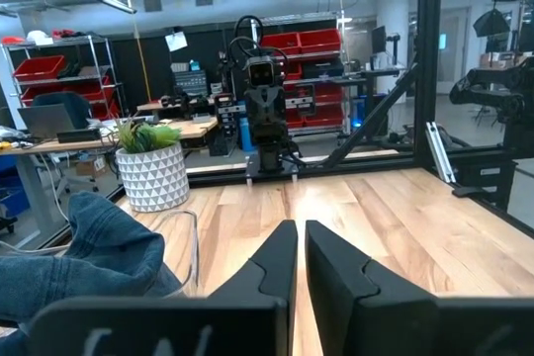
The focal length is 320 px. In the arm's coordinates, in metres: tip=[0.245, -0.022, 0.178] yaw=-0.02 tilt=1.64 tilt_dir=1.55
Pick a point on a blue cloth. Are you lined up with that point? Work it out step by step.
Blue cloth: pixel (104, 228)
Where the gripper would land if lowered vertically: below the image
Gap right in the image ≈ -0.172 m
Gap up in the image ≈ 0.173 m
Image right, in the arm's axes = (cos(yaw), sin(yaw)) = (cos(-0.02), sin(-0.02)) = (1.000, -0.020)
Image up, in the arm's axes = (-sin(yaw), cos(yaw)) = (0.020, 1.000)
Move = gap right * image right + gap up * image up = -0.172 * (1.000, -0.020) + 0.173 * (0.020, 1.000) = (-0.169, 0.176) m
New position = tip + move = (0.245, -0.022) + (-0.169, 0.176) = (0.076, 0.154) m
Length of the move = sqrt((-0.169)^2 + 0.176^2) = 0.244 m
Lined up (within 0.02 m)? 0.244 >= 0.02, so no
